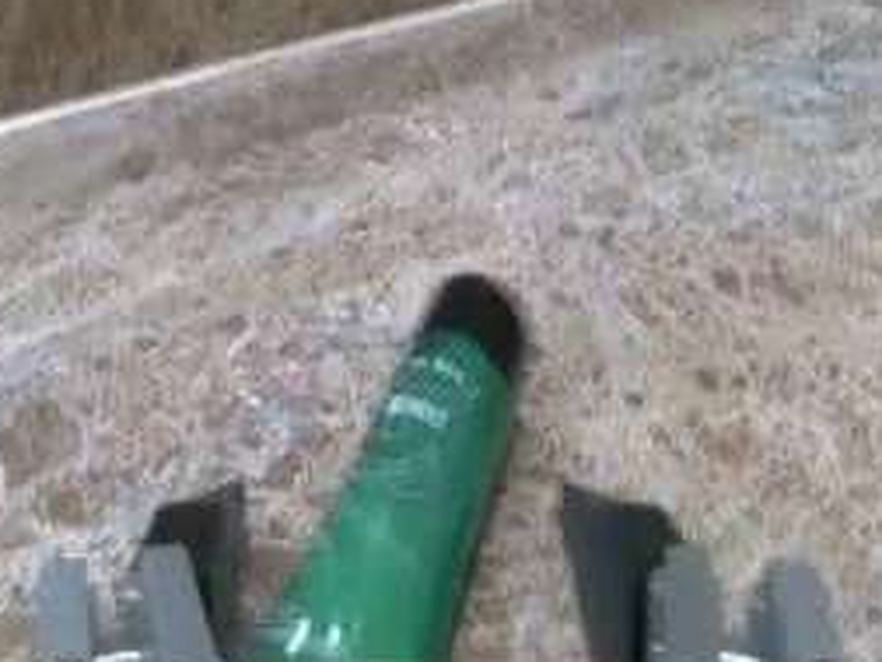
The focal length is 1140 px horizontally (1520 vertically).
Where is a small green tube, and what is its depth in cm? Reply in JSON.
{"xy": [376, 593], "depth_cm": 19.6}
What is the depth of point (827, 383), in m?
0.26
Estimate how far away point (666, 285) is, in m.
0.29
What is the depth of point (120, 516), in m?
0.24
